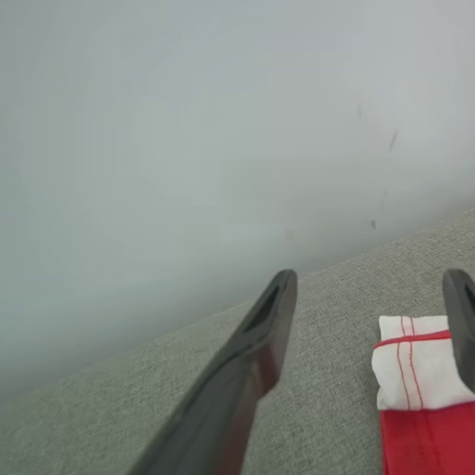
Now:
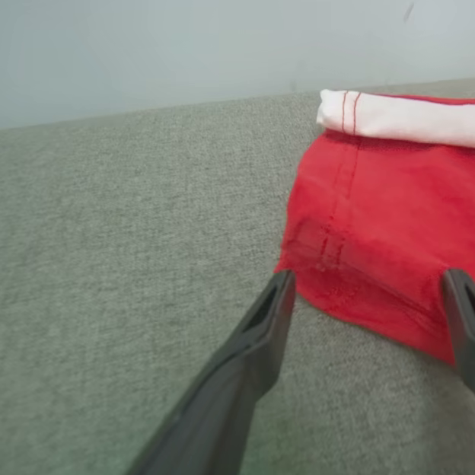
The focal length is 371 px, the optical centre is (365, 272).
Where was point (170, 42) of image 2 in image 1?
[159, 249]
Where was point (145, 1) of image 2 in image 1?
[127, 221]
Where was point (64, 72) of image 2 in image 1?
[53, 306]
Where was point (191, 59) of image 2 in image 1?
[183, 257]
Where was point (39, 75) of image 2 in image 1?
[27, 316]
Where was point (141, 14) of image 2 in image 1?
[125, 234]
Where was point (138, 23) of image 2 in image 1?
[123, 242]
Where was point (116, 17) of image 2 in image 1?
[101, 243]
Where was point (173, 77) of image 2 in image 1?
[167, 277]
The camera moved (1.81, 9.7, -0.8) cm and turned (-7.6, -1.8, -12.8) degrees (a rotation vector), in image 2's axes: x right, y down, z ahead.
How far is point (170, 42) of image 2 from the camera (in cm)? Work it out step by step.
In image 1: (159, 249)
Lens distortion: too large to triangulate
Depth by eye ≈ 29.3 cm
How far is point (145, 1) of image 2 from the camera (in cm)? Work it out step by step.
In image 1: (127, 221)
Lens distortion: too large to triangulate
Depth by eye ≈ 26.8 cm
